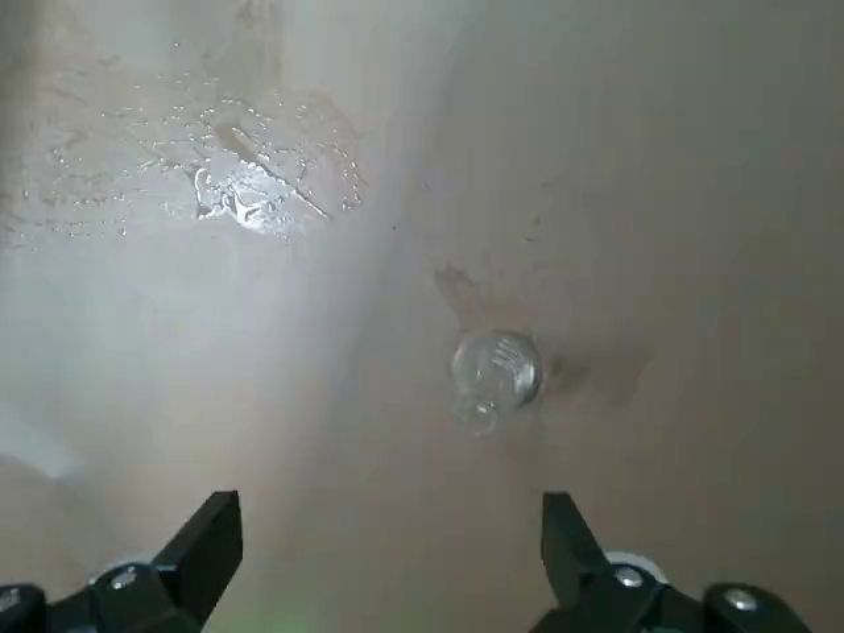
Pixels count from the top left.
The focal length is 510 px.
Q: Is the flask located on the left relative to the gripper in this image? Answer in JSON.
A: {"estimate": false}
Q: Approach-axis distance from fingertips to the flask, please. I need it in meters. Roughly is fine. Answer in JSON.
A: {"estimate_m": 0.39}
